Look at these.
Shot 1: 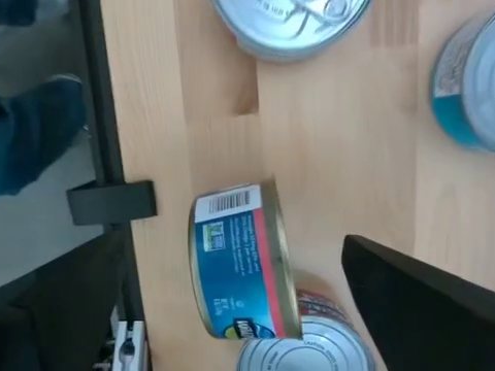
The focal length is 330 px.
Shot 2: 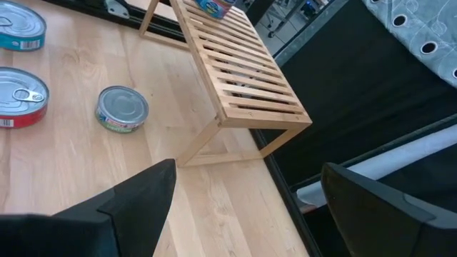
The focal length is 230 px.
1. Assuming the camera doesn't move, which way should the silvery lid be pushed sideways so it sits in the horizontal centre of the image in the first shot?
Left
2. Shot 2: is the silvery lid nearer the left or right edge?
Left
